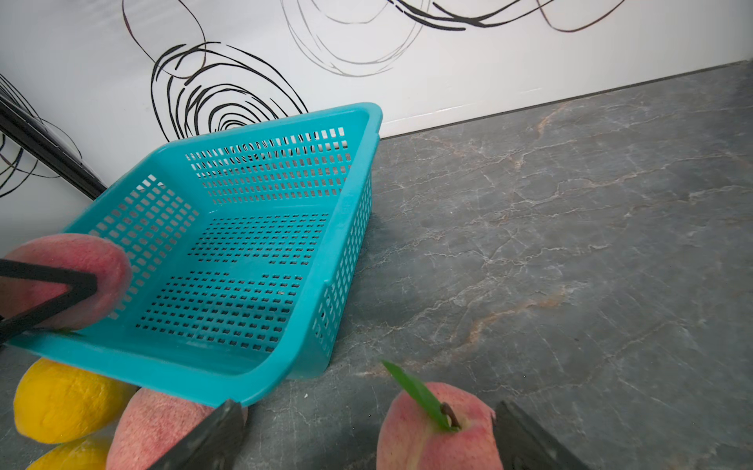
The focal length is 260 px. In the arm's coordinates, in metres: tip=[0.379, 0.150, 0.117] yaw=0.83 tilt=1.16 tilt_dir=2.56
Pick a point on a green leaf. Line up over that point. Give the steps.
Green leaf: pixel (409, 382)
Spot straight below the gripper: (403, 406)
Gap right in the image ≈ 0.007 m
Gap up in the image ≈ 0.007 m
Image right, in the arm's axes = (cos(yaw), sin(yaw)) = (cos(0.83), sin(0.83)) = (0.675, 0.738)
Image up, in the arm's axes = (-sin(yaw), cos(yaw)) = (-0.738, 0.675)
Move = gap right · image right + gap up · image up = 0.007 · (0.675, 0.738) + 0.007 · (-0.738, 0.675) = (0.000, 0.010) m
Goal = tip + move = (0.379, 0.150) + (0.000, 0.010) = (0.379, 0.160) m
Distance to move = √(0.000² + 0.010²) = 0.010 m
Lined up before the move (within 0.02 m)? 0.010 < 0.02, so yes
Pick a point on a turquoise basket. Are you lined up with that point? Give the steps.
Turquoise basket: pixel (236, 216)
Spot straight below the gripper: (403, 406)
Gap right in the image ≈ -0.260 m
Gap up in the image ≈ 0.250 m
Image right, in the arm's axes = (cos(yaw), sin(yaw)) = (cos(0.83), sin(0.83)) = (0.675, 0.738)
Image up, in the arm's axes = (-sin(yaw), cos(yaw)) = (-0.738, 0.675)
Move = gap right · image right + gap up · image up = -0.260 · (0.675, 0.738) + 0.250 · (-0.738, 0.675) = (-0.360, -0.023) m
Goal = tip + move = (0.379, 0.150) + (-0.360, -0.023) = (0.019, 0.127) m
Distance to move = √((-0.360)² + (-0.023)²) = 0.361 m
Lined up (within 0.02 m)? 0.361 ≥ 0.02, so no
